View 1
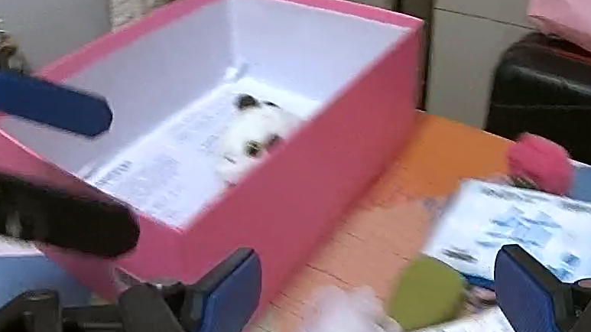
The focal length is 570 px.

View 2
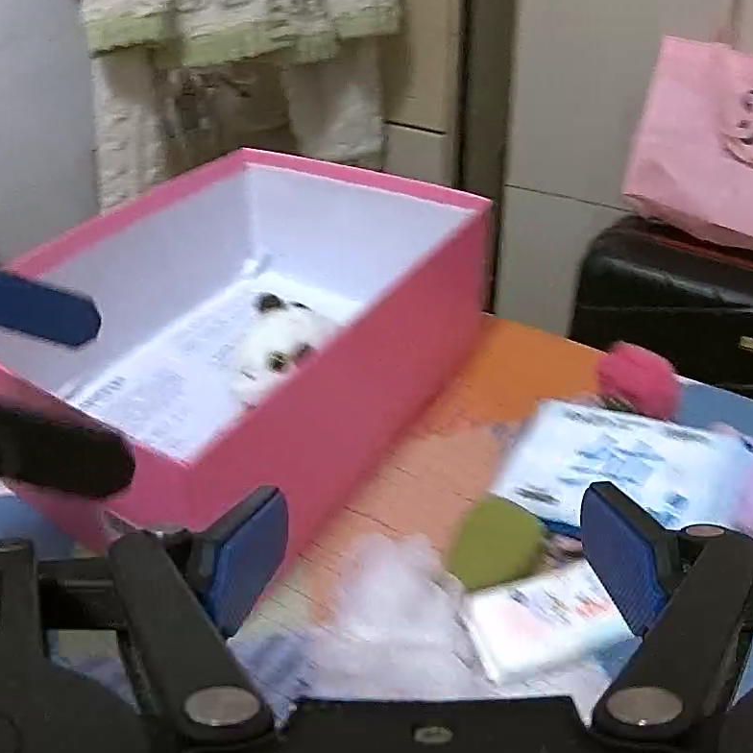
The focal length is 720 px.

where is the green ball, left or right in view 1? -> right
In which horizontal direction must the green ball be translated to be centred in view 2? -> left
